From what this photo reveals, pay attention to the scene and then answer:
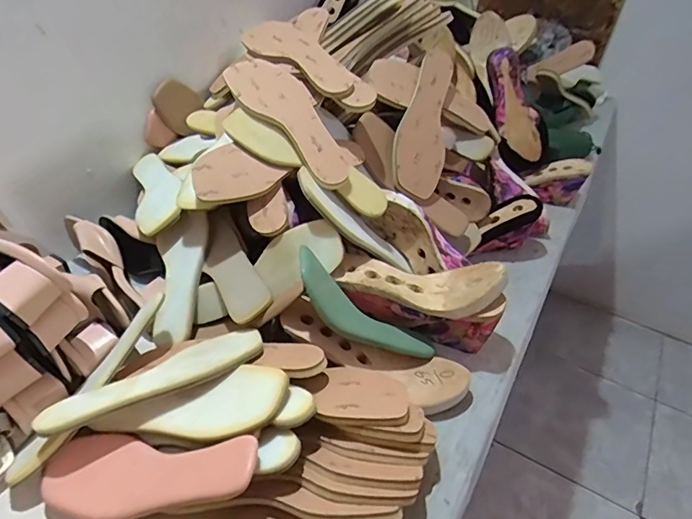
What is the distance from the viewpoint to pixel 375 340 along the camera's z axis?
60.6 centimetres

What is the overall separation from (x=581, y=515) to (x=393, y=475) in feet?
3.256

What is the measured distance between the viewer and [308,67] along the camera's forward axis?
0.688 metres

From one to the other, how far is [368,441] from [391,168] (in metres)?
0.392

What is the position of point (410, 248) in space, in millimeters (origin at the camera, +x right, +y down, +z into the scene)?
(97, -17, 730)

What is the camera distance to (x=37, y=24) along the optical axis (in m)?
0.620

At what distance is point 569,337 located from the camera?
1.598 metres

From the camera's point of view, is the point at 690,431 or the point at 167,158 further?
the point at 690,431

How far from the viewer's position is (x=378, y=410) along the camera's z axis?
1.681 feet

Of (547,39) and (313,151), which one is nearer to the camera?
(313,151)

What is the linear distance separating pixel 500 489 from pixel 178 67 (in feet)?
3.981

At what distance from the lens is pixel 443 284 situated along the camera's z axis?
0.654 m

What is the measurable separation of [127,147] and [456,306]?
59.3 cm

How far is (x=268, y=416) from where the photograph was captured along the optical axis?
1.632 ft

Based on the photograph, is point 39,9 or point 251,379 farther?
point 39,9

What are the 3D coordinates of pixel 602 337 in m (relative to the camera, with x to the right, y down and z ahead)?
(0.848, 0.257, 1.611)

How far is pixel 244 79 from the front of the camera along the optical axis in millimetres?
684

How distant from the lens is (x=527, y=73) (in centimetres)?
109.7

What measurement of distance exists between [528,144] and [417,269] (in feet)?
1.312

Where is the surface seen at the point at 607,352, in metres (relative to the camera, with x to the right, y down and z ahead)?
(0.838, 0.298, 1.561)

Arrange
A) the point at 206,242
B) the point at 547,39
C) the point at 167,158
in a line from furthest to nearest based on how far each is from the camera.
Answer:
the point at 547,39
the point at 167,158
the point at 206,242

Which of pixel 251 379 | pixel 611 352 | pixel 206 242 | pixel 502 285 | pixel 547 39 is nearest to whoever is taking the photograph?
pixel 251 379

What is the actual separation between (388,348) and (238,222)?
0.990ft
